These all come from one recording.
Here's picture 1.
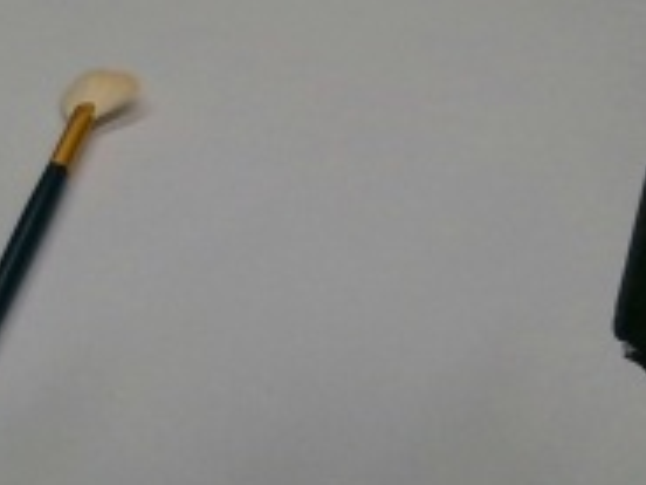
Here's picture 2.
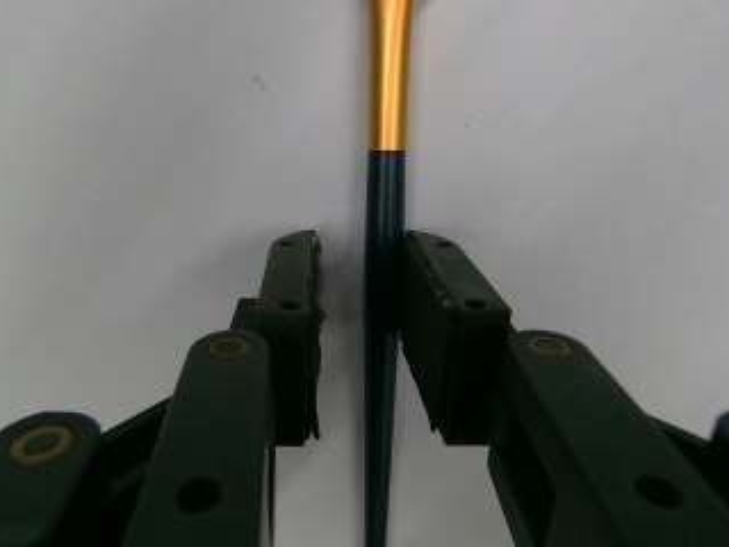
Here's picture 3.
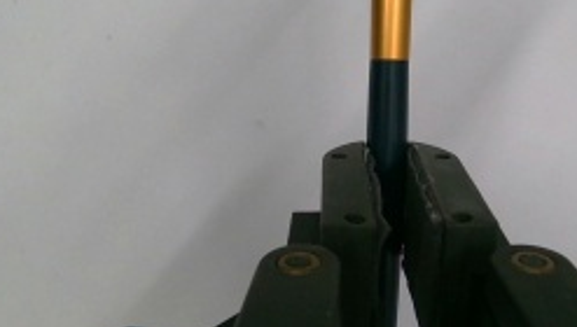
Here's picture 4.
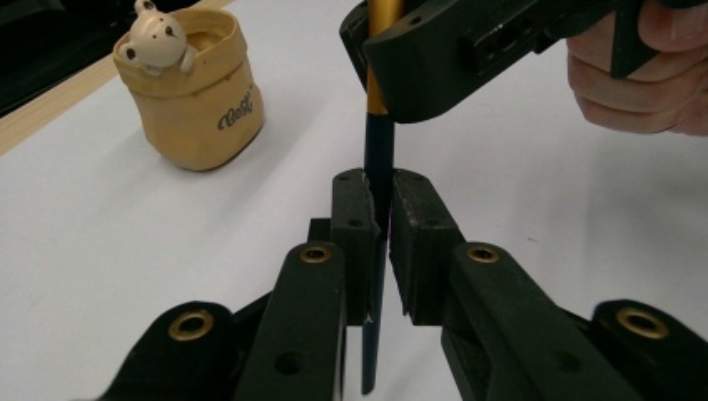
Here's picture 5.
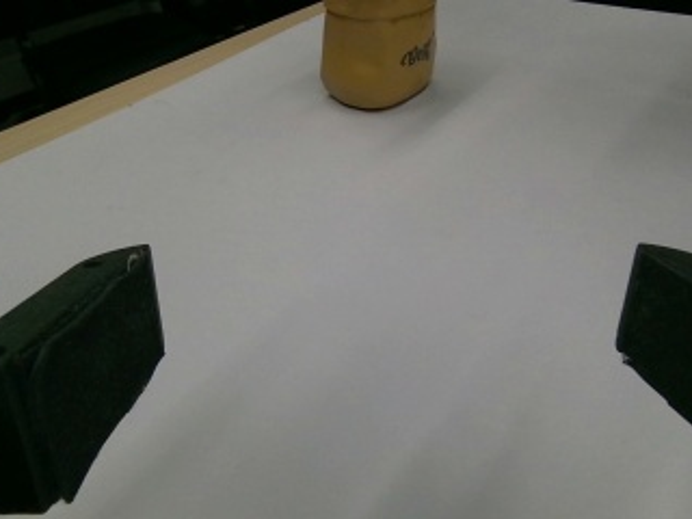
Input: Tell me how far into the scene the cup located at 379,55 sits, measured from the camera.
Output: 29.9 centimetres.
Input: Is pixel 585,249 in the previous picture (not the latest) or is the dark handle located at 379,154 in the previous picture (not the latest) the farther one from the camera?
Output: Pixel 585,249 in the previous picture (not the latest).
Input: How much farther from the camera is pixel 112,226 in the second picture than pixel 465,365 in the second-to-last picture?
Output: 3.2 centimetres.
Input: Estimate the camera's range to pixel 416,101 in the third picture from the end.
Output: 15.9 centimetres.
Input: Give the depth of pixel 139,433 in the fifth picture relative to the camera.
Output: 16.6 centimetres.
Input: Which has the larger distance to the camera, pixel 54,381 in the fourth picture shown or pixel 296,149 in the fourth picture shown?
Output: Pixel 296,149 in the fourth picture shown.
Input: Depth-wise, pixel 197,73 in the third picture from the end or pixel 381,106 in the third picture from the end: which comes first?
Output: Pixel 381,106 in the third picture from the end.
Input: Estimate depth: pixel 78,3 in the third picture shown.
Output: 17.8 centimetres.
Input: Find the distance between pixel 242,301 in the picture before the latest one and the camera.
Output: 18.9 centimetres.
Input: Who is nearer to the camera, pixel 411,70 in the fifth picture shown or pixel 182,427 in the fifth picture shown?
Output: Pixel 182,427 in the fifth picture shown.
